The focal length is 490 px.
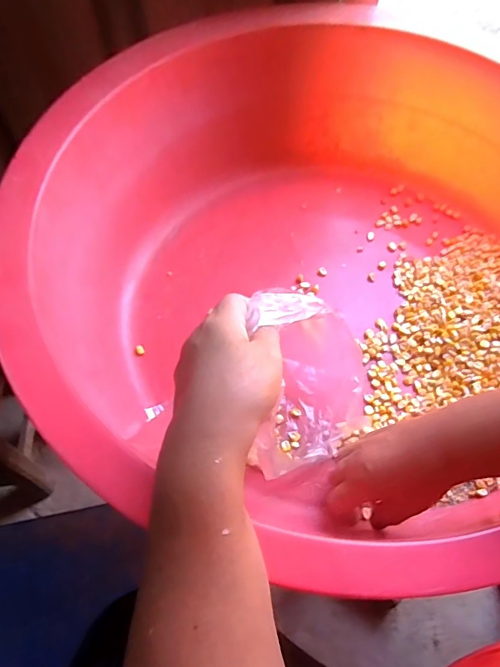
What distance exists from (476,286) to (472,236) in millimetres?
86

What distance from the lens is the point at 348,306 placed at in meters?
0.571

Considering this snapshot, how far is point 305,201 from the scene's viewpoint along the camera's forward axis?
661mm

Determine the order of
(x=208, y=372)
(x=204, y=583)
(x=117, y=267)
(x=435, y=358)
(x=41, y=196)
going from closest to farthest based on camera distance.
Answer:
(x=204, y=583) < (x=208, y=372) < (x=41, y=196) < (x=435, y=358) < (x=117, y=267)

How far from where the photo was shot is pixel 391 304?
0.571 metres

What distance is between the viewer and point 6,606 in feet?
2.087

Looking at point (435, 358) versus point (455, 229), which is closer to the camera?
point (435, 358)

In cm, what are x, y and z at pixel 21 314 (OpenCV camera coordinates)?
(-17.2, -0.9, 40.3)

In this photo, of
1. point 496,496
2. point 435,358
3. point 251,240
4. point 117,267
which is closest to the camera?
point 496,496

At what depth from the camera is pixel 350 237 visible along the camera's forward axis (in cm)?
63.5

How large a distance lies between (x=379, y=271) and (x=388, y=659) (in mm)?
560

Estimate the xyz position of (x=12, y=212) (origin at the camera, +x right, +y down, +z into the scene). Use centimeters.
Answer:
(-19.5, -9.3, 45.7)

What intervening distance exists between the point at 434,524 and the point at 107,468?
0.298 metres

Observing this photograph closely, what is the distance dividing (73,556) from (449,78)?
0.763m

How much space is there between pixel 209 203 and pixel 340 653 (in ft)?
2.158

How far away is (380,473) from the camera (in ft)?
1.233

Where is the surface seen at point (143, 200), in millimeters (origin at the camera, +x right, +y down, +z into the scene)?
(-116, -141, 610)

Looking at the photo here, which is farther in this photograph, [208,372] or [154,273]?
[154,273]

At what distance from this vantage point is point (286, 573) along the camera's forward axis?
0.290 meters

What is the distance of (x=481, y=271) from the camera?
57.2cm

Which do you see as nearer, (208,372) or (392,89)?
(208,372)

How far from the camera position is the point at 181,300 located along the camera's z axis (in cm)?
58.5

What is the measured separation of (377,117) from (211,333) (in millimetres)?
462
